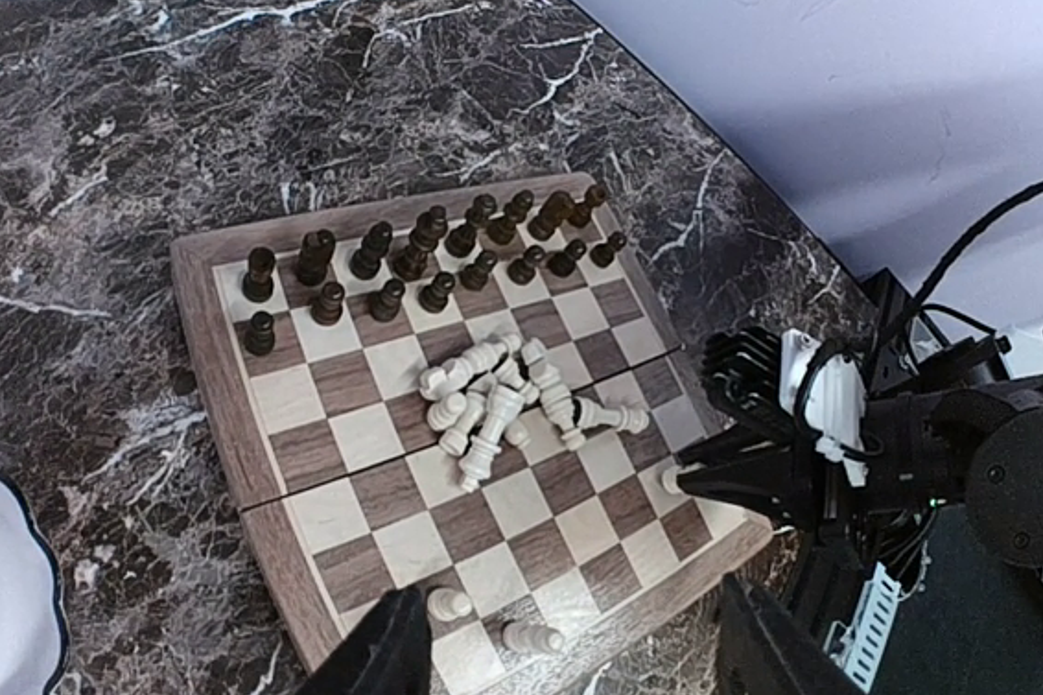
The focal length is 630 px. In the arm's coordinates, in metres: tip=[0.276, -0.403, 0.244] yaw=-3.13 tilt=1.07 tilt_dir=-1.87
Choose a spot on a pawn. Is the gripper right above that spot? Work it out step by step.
Pawn: pixel (605, 251)
Spot straight below the gripper: (351, 624)
Offset right in the image ≈ 0.132 m
Offset up in the image ≈ 0.233 m
Image right, in the arm's axes = (cos(yaw), sin(yaw)) = (cos(-3.13), sin(-3.13)) = (-1.000, -0.012)
Image up, in the arm's axes = (-sin(yaw), cos(yaw)) = (0.012, -1.000)
Move = offset right × image right + offset up × image up = 0.132 × (-1.000, -0.012) + 0.233 × (0.012, -1.000) = (-0.129, -0.235) m
New position = tip + move = (0.276, -0.403) + (-0.129, -0.235) = (0.147, -0.638) m
Length of the move = √((-0.129)² + (-0.235)²) = 0.268 m
Lined up (within 0.02 m)? 0.268 ≥ 0.02, so no
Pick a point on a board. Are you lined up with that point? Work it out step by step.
Board: pixel (572, 541)
Spot straight below the gripper: (351, 624)
Offset right in the image ≈ 0.113 m
Offset up in the image ≈ 0.052 m
Image right, in the arm's axes = (cos(yaw), sin(yaw)) = (cos(-3.13), sin(-3.13)) = (-1.000, -0.012)
Image up, in the arm's axes = (-sin(yaw), cos(yaw)) = (0.012, -1.000)
Move = offset right × image right + offset up × image up = 0.113 × (-1.000, -0.012) + 0.052 × (0.012, -1.000) = (-0.112, -0.053) m
New position = tip + move = (0.276, -0.403) + (-0.112, -0.053) = (0.164, -0.456) m
Length of the move = √((-0.112)² + (-0.053)²) = 0.124 m
Lined up (within 0.02 m)? 0.124 ≥ 0.02, so no
